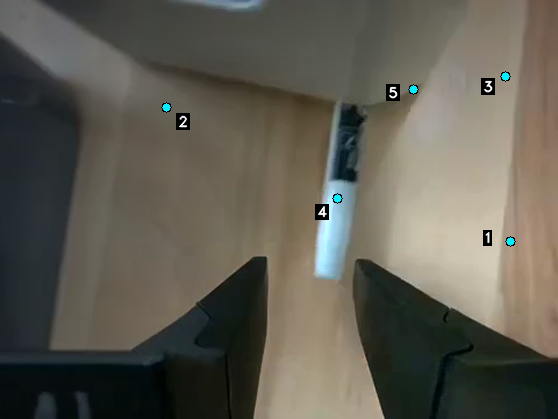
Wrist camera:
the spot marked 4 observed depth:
0.12 meters
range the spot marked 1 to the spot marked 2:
0.13 meters
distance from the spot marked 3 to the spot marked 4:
0.07 meters
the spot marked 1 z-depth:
0.12 meters
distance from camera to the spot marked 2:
0.14 meters
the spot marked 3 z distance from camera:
0.12 meters
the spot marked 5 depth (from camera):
0.13 meters
